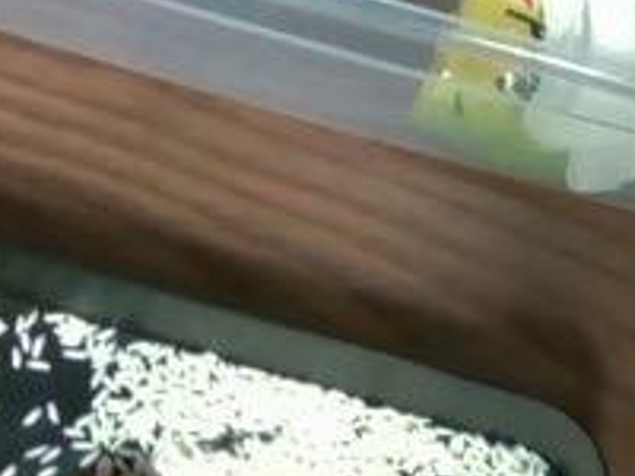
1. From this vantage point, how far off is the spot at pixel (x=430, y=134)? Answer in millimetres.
Approximately 316 mm.
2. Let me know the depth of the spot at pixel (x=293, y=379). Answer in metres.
Approximately 0.309 m.
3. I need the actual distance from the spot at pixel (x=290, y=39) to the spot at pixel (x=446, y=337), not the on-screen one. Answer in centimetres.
Approximately 10.0 cm.
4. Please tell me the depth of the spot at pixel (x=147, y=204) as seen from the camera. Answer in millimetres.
Approximately 339 mm.
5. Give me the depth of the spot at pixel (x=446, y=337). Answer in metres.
Approximately 0.310 m.
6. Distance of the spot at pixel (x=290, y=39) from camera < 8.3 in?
No.
